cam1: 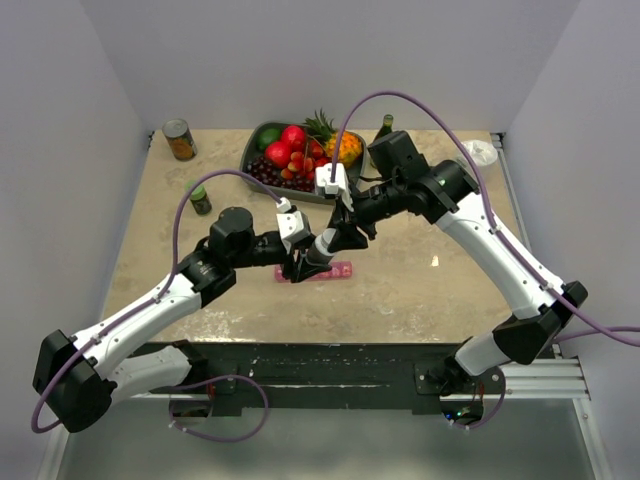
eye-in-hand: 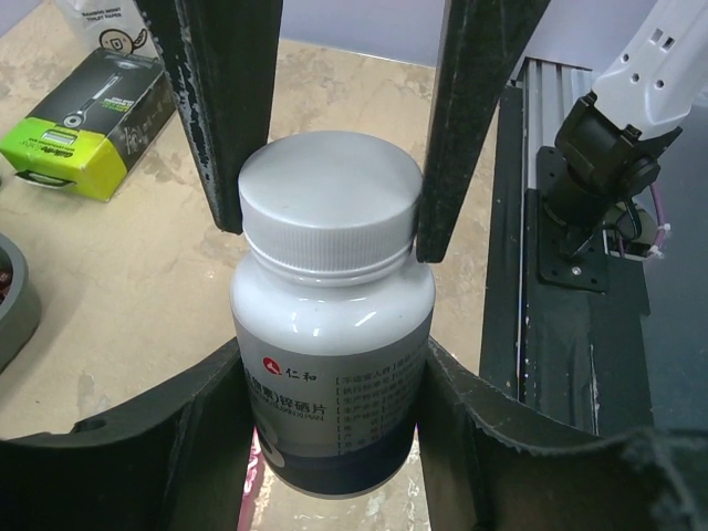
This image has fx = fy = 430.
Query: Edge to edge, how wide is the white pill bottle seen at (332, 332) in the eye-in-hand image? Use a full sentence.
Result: The white pill bottle seen at (332, 332) in the eye-in-hand image has a width of 4.6 cm.
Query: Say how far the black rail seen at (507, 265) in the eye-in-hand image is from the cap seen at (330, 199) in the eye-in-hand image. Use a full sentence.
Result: A string stretched from the black rail seen at (507, 265) in the eye-in-hand image to the cap seen at (330, 199) in the eye-in-hand image would measure 40.8 cm.
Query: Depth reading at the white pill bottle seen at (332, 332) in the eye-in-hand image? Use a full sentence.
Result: The estimated depth of the white pill bottle seen at (332, 332) in the eye-in-hand image from the camera is 8.9 cm.
